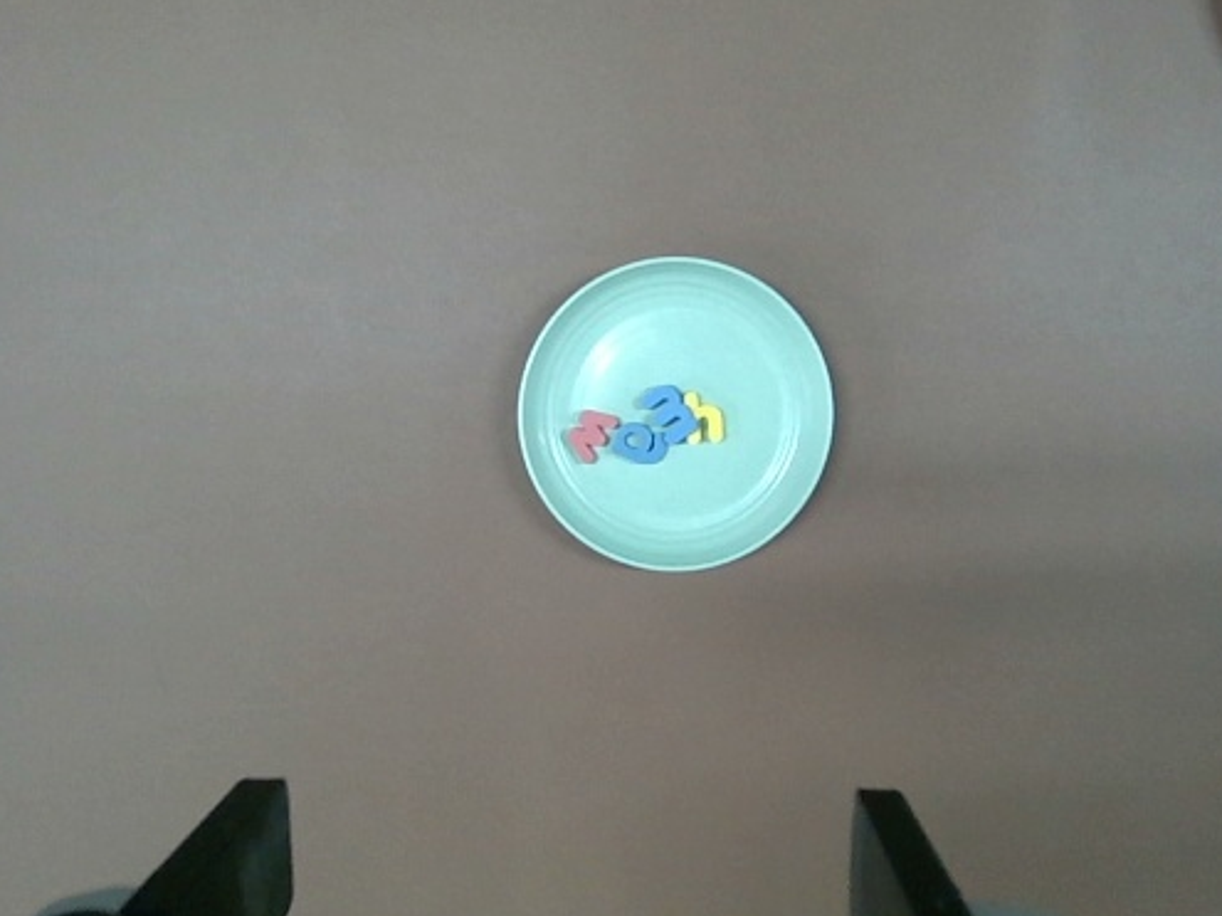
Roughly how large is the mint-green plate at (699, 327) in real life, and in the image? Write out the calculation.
Actual size ≈ 20.0 cm
Edges: (519, 413), (833, 413)
Size in the image = 833 − 519 = 314 px
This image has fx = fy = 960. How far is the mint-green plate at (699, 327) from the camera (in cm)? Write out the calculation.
Depth = focal length × actual size ÷ size in the image = 960 × 20.0 ÷ 314 = 61.1 cm
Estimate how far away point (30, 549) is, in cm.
64.7
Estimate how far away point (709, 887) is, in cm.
67.5
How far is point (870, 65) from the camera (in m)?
0.606
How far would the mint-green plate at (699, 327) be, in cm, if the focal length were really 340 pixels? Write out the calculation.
Depth = focal length × actual size ÷ size in the image = 340 × 20.0 ÷ 314 = 21.7 cm
